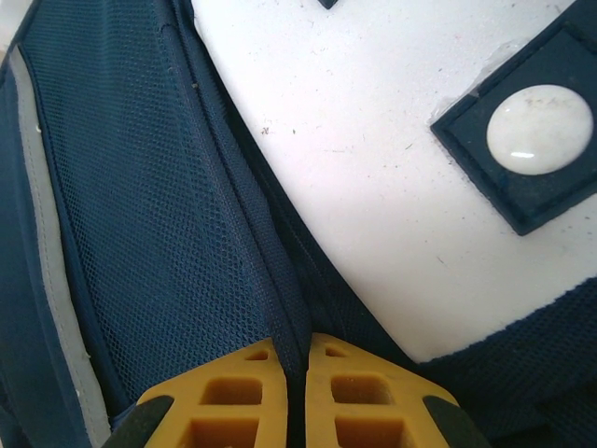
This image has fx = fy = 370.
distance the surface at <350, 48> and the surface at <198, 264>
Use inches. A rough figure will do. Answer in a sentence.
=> The 3D distance between the surface at <350, 48> and the surface at <198, 264> comes to 3 in.
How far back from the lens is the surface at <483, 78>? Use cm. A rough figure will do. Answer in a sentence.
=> The distance between the lens and the surface at <483, 78> is 7 cm.
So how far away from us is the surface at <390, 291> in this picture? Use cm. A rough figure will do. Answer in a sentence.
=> Looking through the camera, the surface at <390, 291> is about 9 cm away.
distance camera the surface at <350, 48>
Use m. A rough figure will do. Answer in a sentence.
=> The distance from the camera to the surface at <350, 48> is 0.09 m.
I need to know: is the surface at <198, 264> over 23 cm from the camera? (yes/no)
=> no
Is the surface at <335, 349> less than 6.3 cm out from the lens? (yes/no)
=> no
